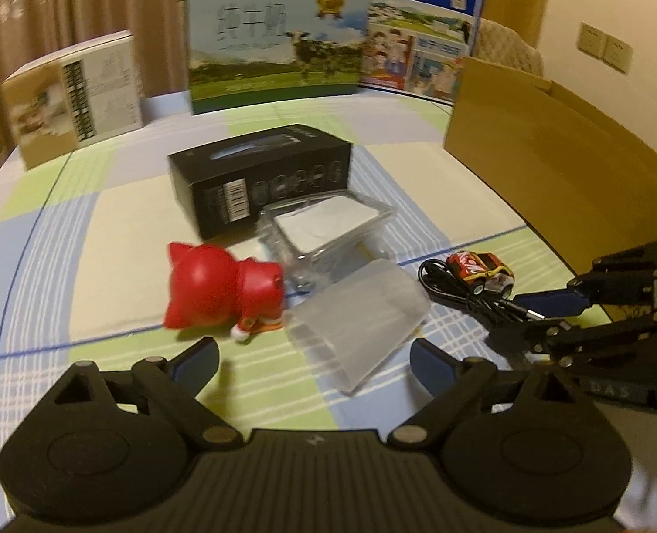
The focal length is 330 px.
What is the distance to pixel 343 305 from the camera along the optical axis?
176mm

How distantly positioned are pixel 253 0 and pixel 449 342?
1.457 feet

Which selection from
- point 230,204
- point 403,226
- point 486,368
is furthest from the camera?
point 403,226

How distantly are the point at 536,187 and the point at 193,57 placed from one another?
1.420 ft

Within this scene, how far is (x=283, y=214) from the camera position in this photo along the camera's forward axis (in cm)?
21.7

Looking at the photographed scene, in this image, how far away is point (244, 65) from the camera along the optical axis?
376mm

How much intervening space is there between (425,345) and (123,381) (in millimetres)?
115

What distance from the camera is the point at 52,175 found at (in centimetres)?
27.5

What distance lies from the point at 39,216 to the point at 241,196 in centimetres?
23.2

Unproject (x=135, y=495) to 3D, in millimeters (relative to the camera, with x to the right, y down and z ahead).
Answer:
(-32, 39, 38)

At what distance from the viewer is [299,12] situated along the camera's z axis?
13.79 inches

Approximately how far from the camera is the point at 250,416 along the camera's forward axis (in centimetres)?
15.1

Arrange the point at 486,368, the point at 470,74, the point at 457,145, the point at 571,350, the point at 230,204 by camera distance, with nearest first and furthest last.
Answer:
the point at 486,368 → the point at 571,350 → the point at 230,204 → the point at 470,74 → the point at 457,145

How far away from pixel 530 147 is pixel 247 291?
29.5cm

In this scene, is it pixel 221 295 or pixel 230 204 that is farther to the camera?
pixel 230 204

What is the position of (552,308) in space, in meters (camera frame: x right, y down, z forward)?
(0.143, 0.027, 0.172)

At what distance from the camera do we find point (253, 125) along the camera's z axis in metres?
0.376

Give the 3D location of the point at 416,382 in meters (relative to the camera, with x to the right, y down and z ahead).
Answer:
(0.051, 0.067, 0.174)

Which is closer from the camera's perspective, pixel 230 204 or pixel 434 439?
pixel 434 439

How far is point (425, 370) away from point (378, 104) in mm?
470

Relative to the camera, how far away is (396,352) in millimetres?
187

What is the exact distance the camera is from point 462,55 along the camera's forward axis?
45.9 centimetres
